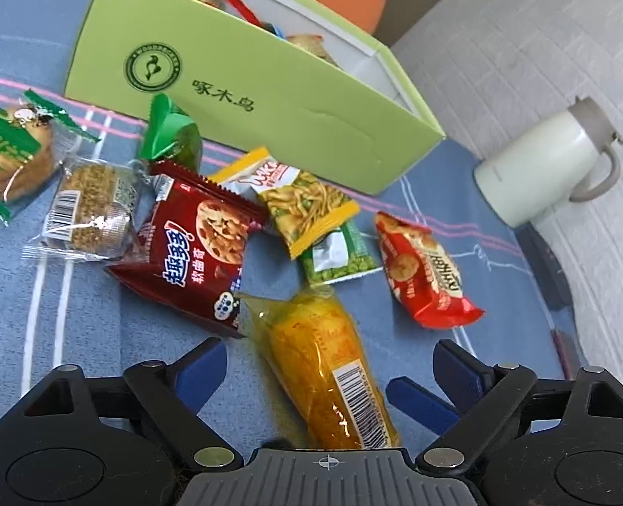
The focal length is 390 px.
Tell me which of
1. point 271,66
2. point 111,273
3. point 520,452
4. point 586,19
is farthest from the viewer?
point 586,19

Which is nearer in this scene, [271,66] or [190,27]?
[190,27]

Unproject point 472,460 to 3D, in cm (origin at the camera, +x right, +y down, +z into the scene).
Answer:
(2.8, 3.7, 5.9)

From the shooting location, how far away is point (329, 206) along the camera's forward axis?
0.24m

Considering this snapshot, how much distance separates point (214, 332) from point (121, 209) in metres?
0.07

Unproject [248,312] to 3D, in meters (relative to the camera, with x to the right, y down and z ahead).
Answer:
(-0.034, 0.032, 0.205)

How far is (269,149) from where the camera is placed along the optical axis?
28.3 centimetres

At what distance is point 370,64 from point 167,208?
313 mm

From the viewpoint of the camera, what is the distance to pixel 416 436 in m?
0.23

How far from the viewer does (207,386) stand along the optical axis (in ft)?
0.38

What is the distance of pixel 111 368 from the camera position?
0.478ft

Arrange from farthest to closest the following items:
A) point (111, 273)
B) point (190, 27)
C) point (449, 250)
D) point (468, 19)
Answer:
point (468, 19) > point (449, 250) > point (190, 27) > point (111, 273)

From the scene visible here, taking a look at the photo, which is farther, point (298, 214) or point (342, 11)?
point (342, 11)

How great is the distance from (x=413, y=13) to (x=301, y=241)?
1136 millimetres

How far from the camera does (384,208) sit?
1.194ft

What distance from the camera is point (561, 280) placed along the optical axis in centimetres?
56.3

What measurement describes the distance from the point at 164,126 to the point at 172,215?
5.4 cm

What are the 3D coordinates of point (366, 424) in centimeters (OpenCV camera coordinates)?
(2.5, 7.9, 16.7)

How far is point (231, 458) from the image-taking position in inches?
2.40

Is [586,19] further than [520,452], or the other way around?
[586,19]

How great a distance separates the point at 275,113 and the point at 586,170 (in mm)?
544

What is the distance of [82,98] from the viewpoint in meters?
0.20

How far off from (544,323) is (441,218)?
0.25 metres
